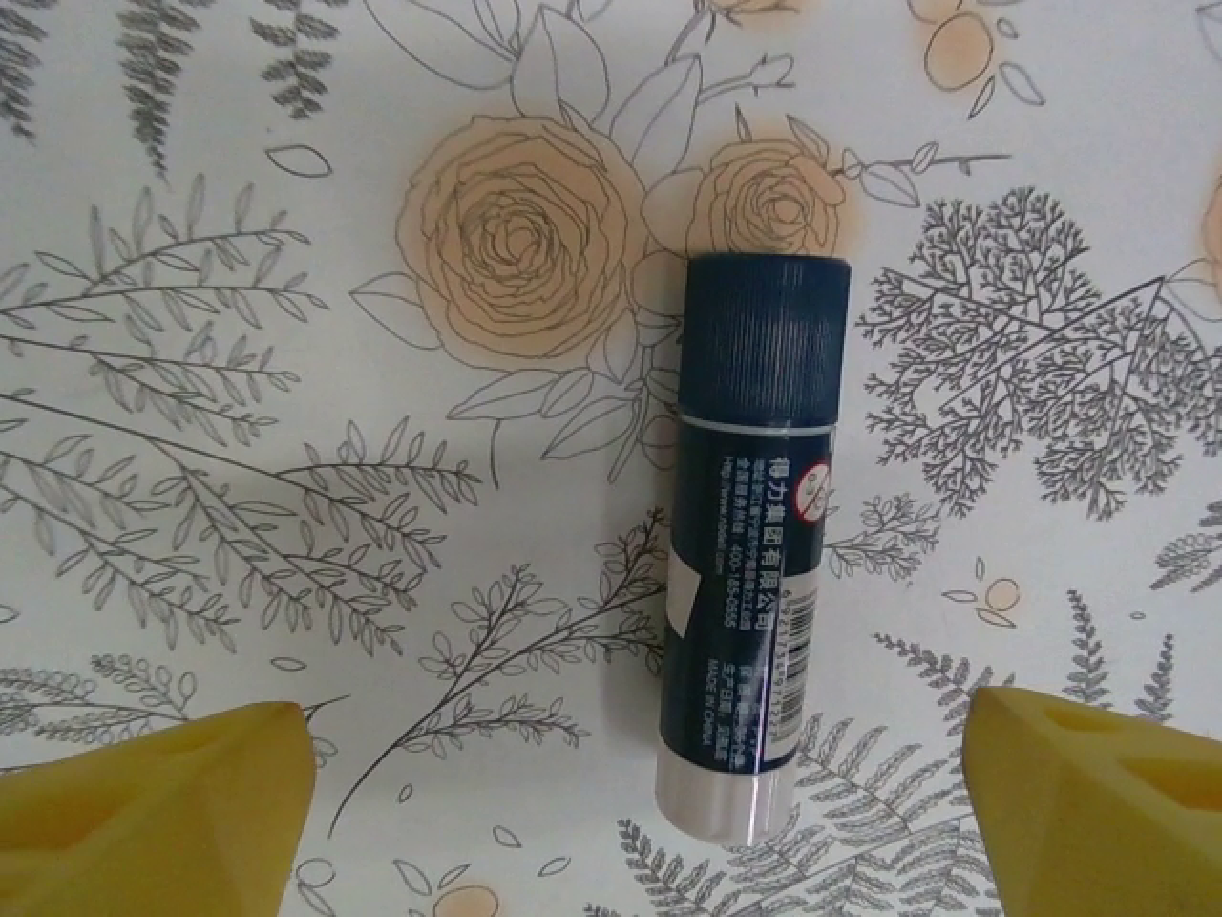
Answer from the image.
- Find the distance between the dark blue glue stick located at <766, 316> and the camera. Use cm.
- About 10.7 centimetres from the camera.
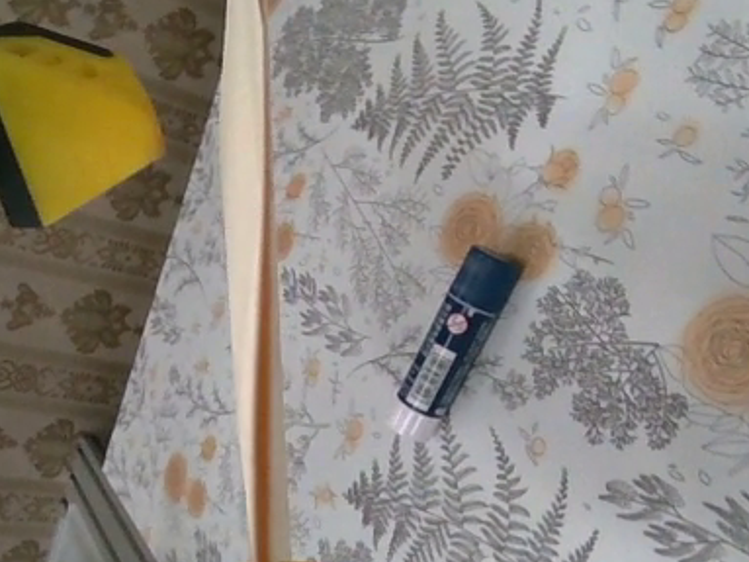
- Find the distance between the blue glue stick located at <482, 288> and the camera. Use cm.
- About 35.0 centimetres from the camera.
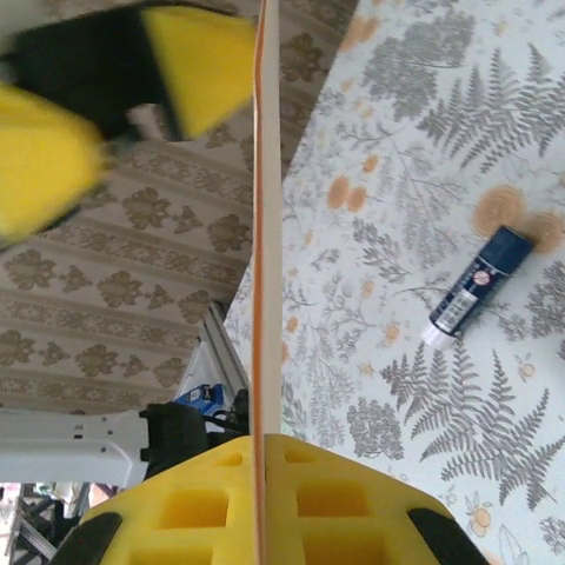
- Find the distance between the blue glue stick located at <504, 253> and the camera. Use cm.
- About 29.9 centimetres from the camera.
